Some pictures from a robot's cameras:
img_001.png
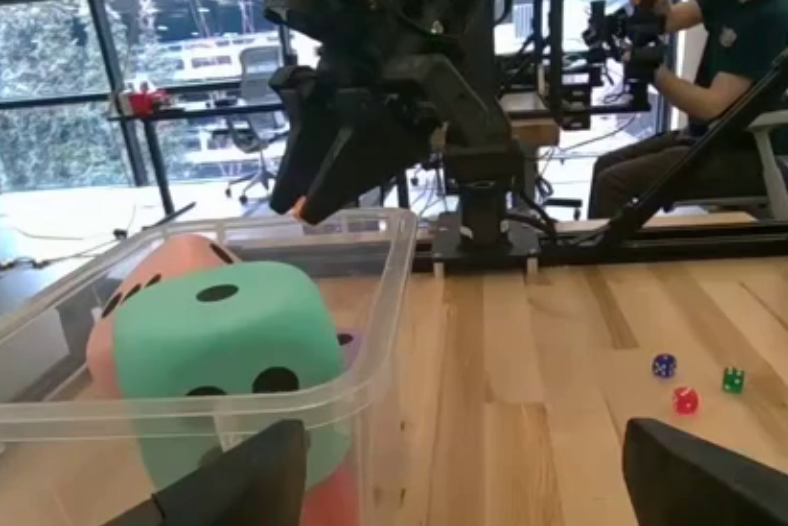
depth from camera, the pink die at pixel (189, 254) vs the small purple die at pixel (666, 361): closer
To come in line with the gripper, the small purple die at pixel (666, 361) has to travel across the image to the left.
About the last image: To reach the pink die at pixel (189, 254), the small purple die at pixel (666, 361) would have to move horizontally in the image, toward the left.
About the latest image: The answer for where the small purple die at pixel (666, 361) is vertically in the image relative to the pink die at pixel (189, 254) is down.
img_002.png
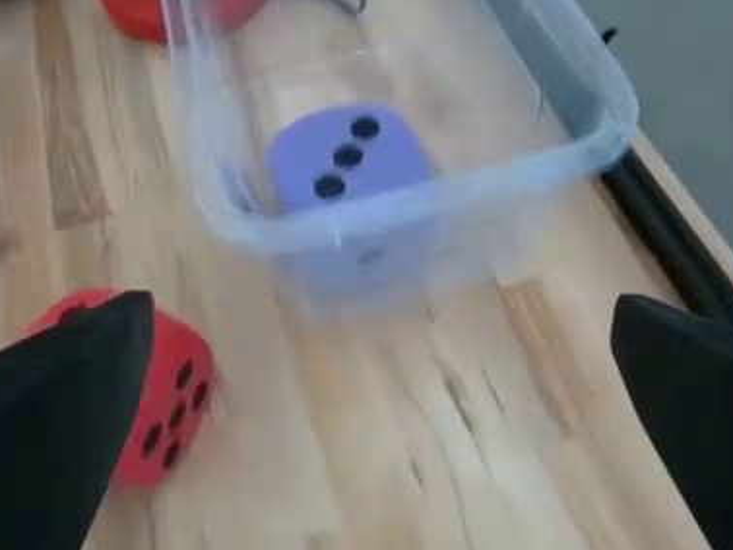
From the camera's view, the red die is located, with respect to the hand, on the left.
